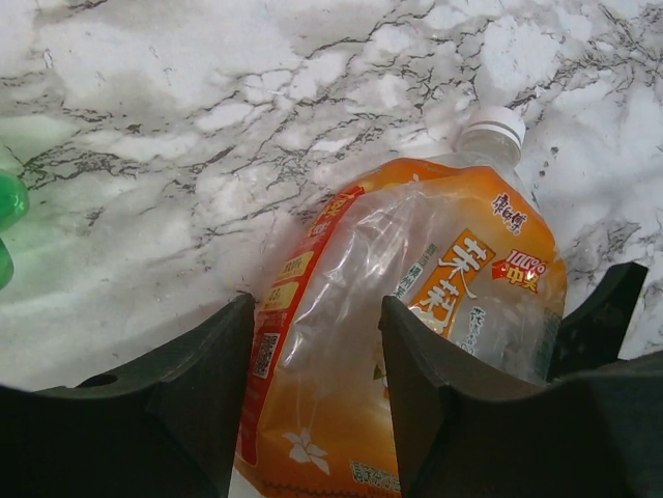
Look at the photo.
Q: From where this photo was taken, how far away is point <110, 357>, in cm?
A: 15 centimeters
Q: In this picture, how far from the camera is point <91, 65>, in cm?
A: 15 centimeters
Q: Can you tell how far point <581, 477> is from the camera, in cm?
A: 3 centimeters
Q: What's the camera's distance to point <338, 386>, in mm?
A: 137 millimeters
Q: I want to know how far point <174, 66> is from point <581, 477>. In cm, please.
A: 18 centimeters
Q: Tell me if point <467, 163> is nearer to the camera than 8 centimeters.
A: no
